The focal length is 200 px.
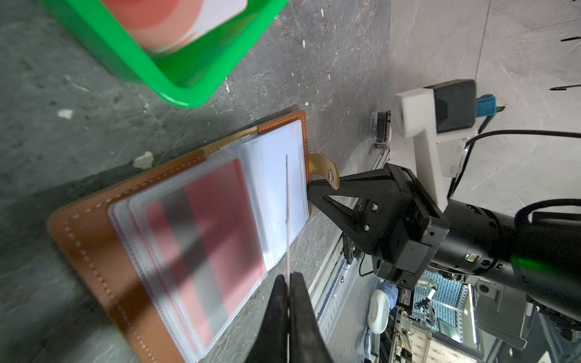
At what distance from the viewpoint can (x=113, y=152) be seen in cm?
7.9

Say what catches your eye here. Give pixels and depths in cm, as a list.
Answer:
- open holder (91, 251): 7.3 cm

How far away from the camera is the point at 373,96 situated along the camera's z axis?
404 mm

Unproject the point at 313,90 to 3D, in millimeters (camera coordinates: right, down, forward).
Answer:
(23, -75, 202)

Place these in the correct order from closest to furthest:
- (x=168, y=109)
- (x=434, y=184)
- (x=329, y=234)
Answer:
(x=168, y=109), (x=434, y=184), (x=329, y=234)

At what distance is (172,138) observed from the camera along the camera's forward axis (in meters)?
0.097

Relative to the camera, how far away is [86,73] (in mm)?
71

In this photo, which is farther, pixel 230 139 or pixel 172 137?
pixel 230 139

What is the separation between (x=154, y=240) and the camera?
0.089 m

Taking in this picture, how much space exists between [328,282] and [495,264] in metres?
0.194

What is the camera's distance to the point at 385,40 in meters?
0.440

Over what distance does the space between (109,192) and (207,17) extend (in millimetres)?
69

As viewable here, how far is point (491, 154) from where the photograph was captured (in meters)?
0.507

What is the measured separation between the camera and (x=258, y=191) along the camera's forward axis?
141mm

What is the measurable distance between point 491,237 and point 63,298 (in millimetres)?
255

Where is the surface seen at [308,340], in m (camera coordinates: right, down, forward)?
(0.006, 0.048, 0.062)

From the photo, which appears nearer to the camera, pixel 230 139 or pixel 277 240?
pixel 230 139
